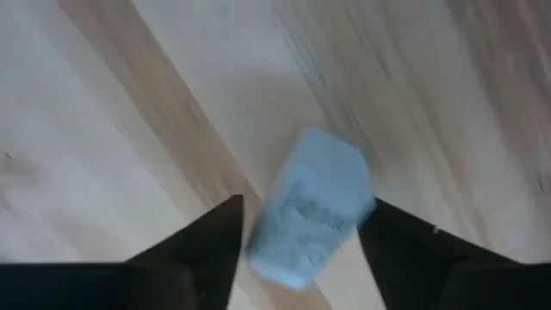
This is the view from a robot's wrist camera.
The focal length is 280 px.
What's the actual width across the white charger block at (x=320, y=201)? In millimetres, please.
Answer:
29
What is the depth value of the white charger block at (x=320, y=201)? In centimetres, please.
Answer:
8.8
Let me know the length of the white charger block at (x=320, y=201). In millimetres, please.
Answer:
57
